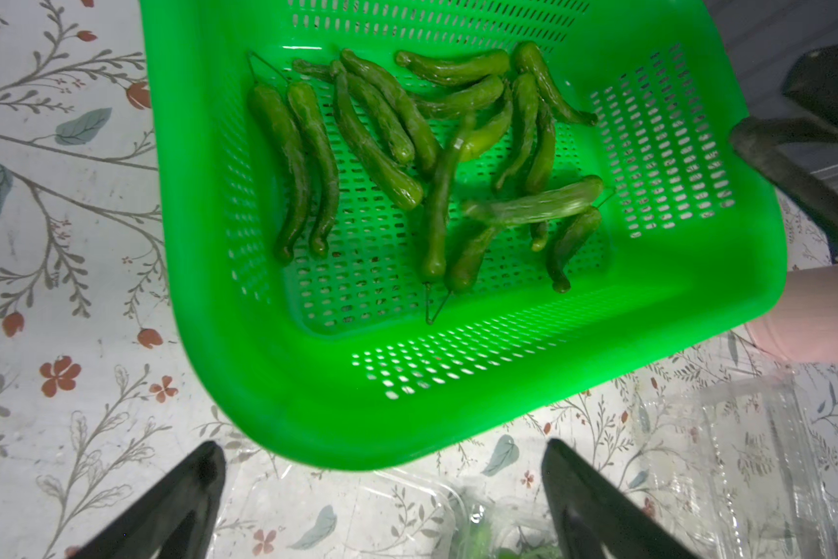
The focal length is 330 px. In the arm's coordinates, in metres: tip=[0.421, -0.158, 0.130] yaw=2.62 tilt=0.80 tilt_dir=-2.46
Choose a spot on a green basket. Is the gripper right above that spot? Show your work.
Green basket: pixel (352, 387)
Going straight down, the gripper lands at: (364, 445)
Error right in the picture ≈ 0.004 m
Error up in the picture ≈ 0.015 m
Picture right, in the arm's axes = (cos(yaw), sin(yaw)) = (cos(2.62), sin(2.62)) = (-0.867, 0.498)
Picture up, in the arm's axes = (-sin(yaw), cos(yaw)) = (-0.498, -0.867)
Move = error right × picture right + error up × picture up = 0.004 × (-0.867, 0.498) + 0.015 × (-0.498, -0.867) = (-0.011, -0.011) m
Target = tip + move = (0.421, -0.158) + (-0.011, -0.011) = (0.410, -0.169) m
Distance to move = √((-0.011)² + (-0.011)²) = 0.016 m
Lined up (within 0.02 m)? 0.016 < 0.02, so yes
